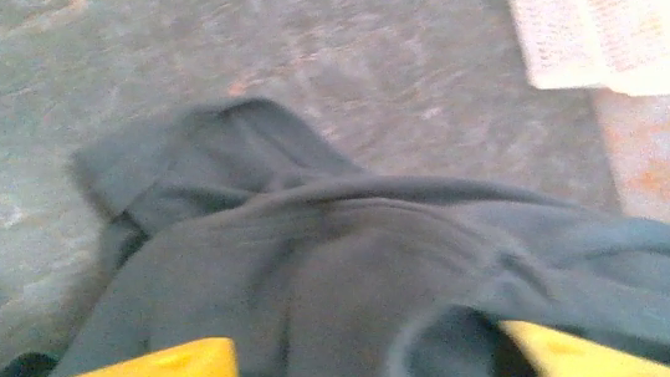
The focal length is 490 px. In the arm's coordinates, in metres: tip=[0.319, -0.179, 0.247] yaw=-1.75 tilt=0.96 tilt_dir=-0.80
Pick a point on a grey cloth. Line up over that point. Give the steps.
Grey cloth: pixel (241, 174)
Going straight down, the gripper lands at: (124, 324)
Offset right in the image ≈ 0.079 m
Offset up in the image ≈ 0.098 m
Image right, in the arm's axes = (cos(yaw), sin(yaw)) = (cos(-1.75), sin(-1.75)) = (-0.178, -0.984)
Image up, in the arm's axes = (-sin(yaw), cos(yaw)) = (0.984, -0.178)
Move = offset right × image right + offset up × image up = 0.079 × (-0.178, -0.984) + 0.098 × (0.984, -0.178) = (0.082, -0.095) m
New position = tip + move = (0.319, -0.179) + (0.082, -0.095) = (0.401, -0.274) m
Length of the move = √(0.082² + (-0.095)²) = 0.125 m
Lined up before moving (within 0.02 m)? 0.125 ≥ 0.02, so no
